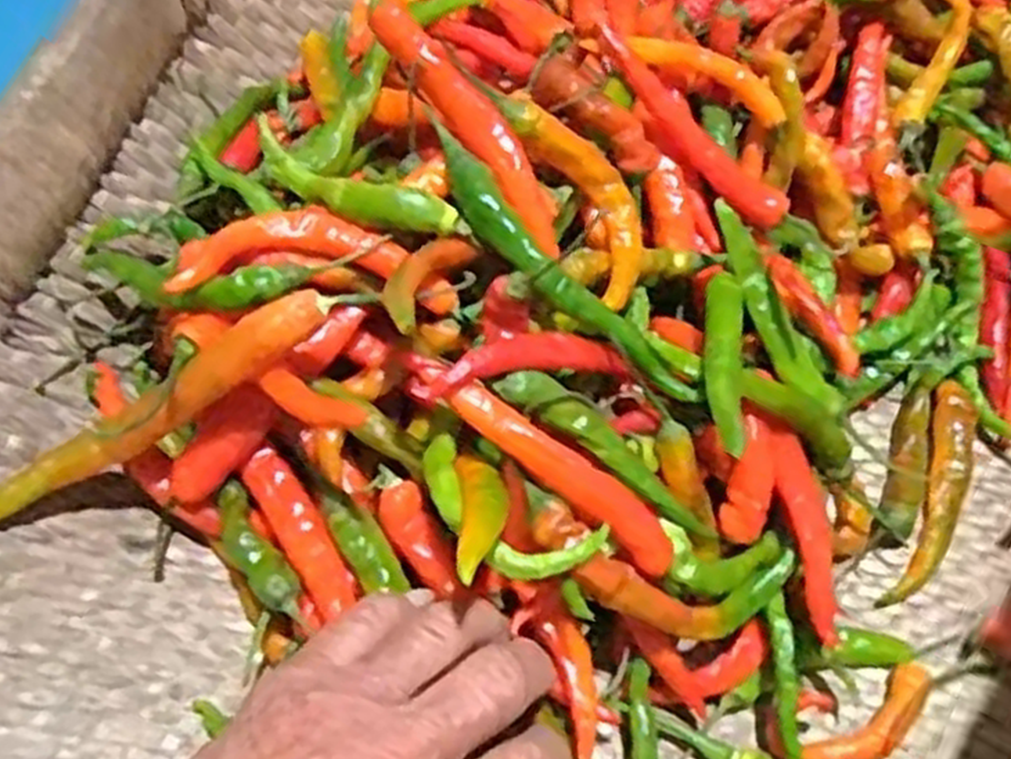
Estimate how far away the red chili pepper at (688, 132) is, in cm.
38.4
